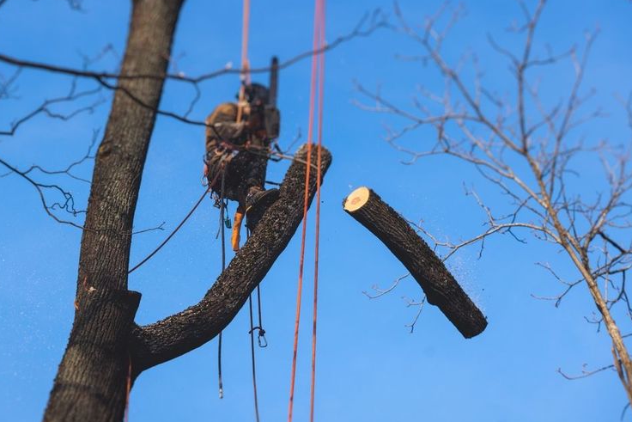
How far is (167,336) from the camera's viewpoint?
11.1 m

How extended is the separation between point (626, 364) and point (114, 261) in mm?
3136

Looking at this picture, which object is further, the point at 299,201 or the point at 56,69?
the point at 299,201

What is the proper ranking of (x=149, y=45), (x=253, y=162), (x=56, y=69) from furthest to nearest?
(x=253, y=162) → (x=149, y=45) → (x=56, y=69)

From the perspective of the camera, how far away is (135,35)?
31.1 feet

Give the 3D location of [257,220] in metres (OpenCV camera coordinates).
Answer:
(-0.43, 0.07, 12.74)

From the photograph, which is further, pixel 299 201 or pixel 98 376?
pixel 299 201

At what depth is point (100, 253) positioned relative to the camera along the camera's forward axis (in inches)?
418

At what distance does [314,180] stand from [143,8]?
3.43 metres

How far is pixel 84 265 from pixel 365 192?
8.80 feet

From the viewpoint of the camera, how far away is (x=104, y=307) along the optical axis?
1037cm

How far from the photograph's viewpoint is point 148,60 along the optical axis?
9.39 meters

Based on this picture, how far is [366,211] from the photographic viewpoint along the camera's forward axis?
12.5m

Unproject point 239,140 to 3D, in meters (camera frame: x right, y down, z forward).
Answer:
(-0.44, -0.40, 9.98)

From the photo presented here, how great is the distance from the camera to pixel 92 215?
10.7m

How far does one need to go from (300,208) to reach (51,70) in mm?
4849

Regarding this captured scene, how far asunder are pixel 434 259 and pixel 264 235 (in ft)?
4.59

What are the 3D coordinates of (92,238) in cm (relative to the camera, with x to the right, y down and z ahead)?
(-137, 17, 1068)

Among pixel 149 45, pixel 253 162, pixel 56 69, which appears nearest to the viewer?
pixel 56 69

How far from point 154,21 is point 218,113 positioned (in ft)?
2.27

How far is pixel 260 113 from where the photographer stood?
31.5 ft

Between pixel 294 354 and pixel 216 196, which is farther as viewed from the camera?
pixel 216 196

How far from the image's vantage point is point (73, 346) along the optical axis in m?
10.1
